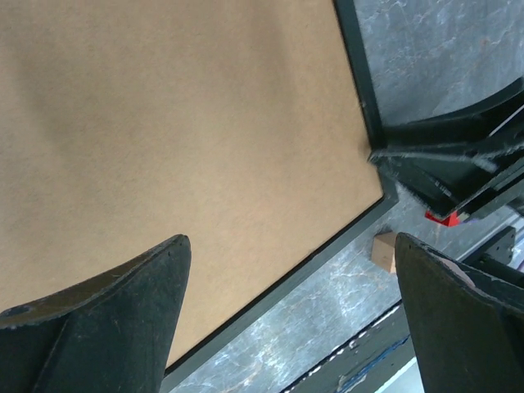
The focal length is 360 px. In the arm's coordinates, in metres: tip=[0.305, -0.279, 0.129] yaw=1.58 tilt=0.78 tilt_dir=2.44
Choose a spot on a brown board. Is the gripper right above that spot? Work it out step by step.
Brown board: at (153, 119)
Spot straight below the gripper: (199, 179)
Error right in the image ~ -0.026 m
Error up in the image ~ 0.042 m
Image right, in the arm's axes = (cos(yaw), sin(yaw)) = (cos(1.58), sin(1.58)) = (-0.009, 1.000)
Image up, in the arm's axes = (-sin(yaw), cos(yaw)) = (-1.000, -0.009)
Move = error right * image right + error up * image up = -0.026 * (-0.009, 1.000) + 0.042 * (-1.000, -0.009) = (-0.042, -0.026) m
Goal = tip + move = (0.305, -0.279) + (-0.042, -0.026) = (0.263, -0.305) m
Distance to move = sqrt((-0.042)**2 + (-0.026)**2) = 0.049 m
Lined up (within 0.02 m)? 0.049 >= 0.02, so no
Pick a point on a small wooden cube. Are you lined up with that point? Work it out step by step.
Small wooden cube: at (385, 241)
Spot straight below the gripper: (199, 179)
Error right in the image ~ 0.183 m
Error up in the image ~ -0.094 m
Image right, in the arm's axes = (cos(yaw), sin(yaw)) = (cos(1.58), sin(1.58)) = (-0.009, 1.000)
Image up, in the arm's axes = (-sin(yaw), cos(yaw)) = (-1.000, -0.009)
Move = error right * image right + error up * image up = 0.183 * (-0.009, 1.000) + (-0.094) * (-1.000, -0.009) = (0.092, 0.184) m
Goal = tip + move = (0.305, -0.279) + (0.092, 0.184) = (0.397, -0.095) m
Distance to move = sqrt(0.092**2 + 0.184**2) = 0.206 m
Lined up (within 0.02 m)? 0.206 >= 0.02, so no
